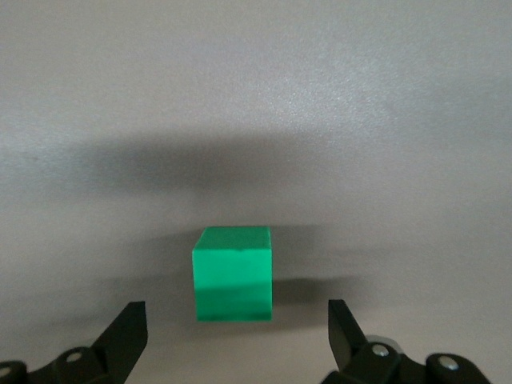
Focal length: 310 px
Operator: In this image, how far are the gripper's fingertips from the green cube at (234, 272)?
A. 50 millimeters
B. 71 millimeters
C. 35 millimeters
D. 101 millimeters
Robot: C. 35 millimeters
